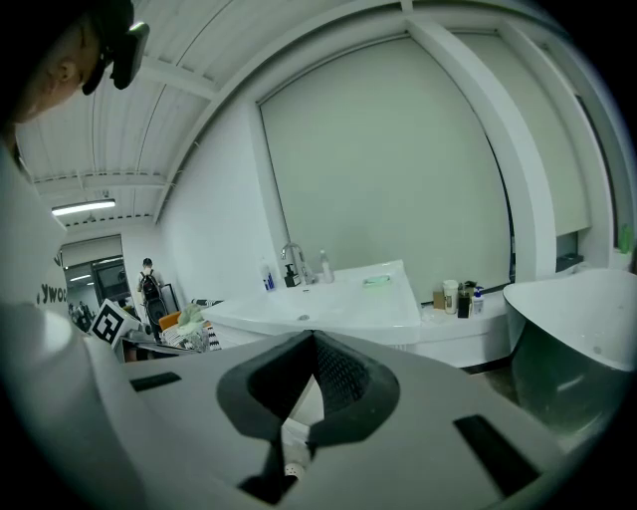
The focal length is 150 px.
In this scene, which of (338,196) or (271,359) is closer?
(271,359)

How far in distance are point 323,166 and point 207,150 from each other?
1433 millimetres

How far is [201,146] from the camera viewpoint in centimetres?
131.9

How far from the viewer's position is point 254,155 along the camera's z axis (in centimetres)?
97.6

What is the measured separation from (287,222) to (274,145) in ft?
2.251

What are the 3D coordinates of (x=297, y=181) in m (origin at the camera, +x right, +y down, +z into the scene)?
(-0.154, -0.552, 1.053)

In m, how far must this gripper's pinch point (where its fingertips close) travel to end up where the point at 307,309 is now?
0.430

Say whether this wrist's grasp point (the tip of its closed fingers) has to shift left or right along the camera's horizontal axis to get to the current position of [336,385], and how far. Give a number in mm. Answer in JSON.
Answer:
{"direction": "right", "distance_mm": 18}

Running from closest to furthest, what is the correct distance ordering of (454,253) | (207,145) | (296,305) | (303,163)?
(296,305), (454,253), (303,163), (207,145)

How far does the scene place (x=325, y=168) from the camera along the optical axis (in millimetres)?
945

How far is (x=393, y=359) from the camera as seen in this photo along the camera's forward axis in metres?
0.066

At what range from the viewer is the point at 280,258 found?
1.057m

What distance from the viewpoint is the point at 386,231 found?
861mm

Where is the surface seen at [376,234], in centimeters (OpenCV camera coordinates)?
(36.5, -13.0, 88.9)

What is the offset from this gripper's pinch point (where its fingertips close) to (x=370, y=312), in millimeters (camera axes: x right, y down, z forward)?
(146, 96, 262)

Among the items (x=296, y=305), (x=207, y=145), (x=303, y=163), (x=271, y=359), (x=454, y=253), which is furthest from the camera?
(x=207, y=145)

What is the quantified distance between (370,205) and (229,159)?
126.6 cm

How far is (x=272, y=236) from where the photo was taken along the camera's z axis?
1.024 m

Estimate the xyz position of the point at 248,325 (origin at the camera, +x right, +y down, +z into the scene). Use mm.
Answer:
(-250, 252, 487)

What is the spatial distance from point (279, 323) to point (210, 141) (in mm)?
1998

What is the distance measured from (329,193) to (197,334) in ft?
4.775

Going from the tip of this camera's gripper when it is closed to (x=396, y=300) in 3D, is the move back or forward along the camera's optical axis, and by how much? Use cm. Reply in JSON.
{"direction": "forward", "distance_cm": 27.8}

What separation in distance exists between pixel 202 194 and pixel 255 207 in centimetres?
93.7

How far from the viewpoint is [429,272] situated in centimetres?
79.0

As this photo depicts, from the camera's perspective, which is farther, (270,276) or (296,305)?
(270,276)

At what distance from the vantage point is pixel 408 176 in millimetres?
745

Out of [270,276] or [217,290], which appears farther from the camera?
[217,290]
